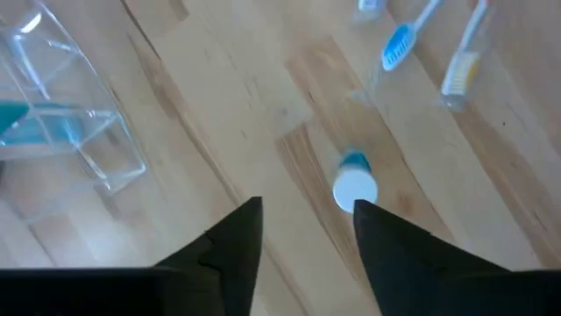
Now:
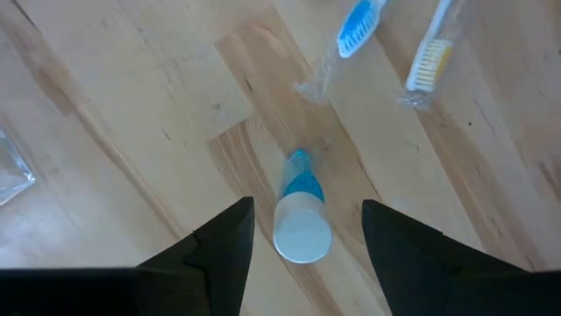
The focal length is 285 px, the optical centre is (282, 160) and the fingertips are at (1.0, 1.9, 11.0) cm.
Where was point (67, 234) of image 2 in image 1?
[162, 212]
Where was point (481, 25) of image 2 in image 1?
[507, 39]
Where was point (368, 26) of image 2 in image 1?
[406, 45]
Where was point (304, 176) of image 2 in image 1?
[355, 158]
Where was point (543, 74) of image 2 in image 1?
out of view
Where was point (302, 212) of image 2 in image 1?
[354, 173]
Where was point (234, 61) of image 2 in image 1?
[299, 77]
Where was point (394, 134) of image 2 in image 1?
[432, 133]
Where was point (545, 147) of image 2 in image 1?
out of view
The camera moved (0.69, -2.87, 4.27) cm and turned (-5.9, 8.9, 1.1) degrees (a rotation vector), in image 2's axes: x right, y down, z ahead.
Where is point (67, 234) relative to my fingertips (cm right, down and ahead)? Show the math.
Match in image 1: (162, 212)
Lens distortion: small
With the camera's turn undone = (162, 212) rotated by (5.9, -8.9, -1.1) degrees = (109, 188)
Parallax in y = 188 − 234 = -46 px
Pixels from centre = 188 − 160 = 28 px
Depth = (focal length × move down − pixels from centre × move ahead) ÷ parallax = (285 × (-2.87) − 28 × 4.27) ÷ (-46) = (-817.95 − 119.56) ÷ (-46) = -937.51 ÷ (-46) = 20.4 cm
Right of the camera ≈ -15.7 cm
Down from the camera ≈ 5.4 cm
Offset = (right, down, depth) − fingertips = (-15.7, 5.4, 20.4) − (1.0, 1.9, 11.0) = (-16.7, 3.5, 9.4) cm
Between the fingers? no
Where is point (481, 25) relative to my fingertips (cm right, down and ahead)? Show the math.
Match in image 1: (507, 39)
Lens distortion: small
With the camera's turn undone = (507, 39) rotated by (5.9, -8.9, -1.1) degrees = (449, 14)
Parallax in x = 449 − 481 = -32 px
Pixels from centre = 449 − 282 = 167 px
Depth = (focal length × move right − pixels from centre × move ahead) ÷ parallax = (285 × 0.69 − 167 × 4.27) ÷ (-32) = (196.65 − 713.09) ÷ (-32) = -516.44 ÷ (-32) = 16.1 cm
Right of the camera ≈ 11.4 cm
Down from the camera ≈ -7.7 cm
Offset = (right, down, depth) − fingertips = (11.4, -7.7, 16.1) − (1.0, 1.9, 11.0) = (10.4, -9.6, 5.1) cm
Between the fingers? no
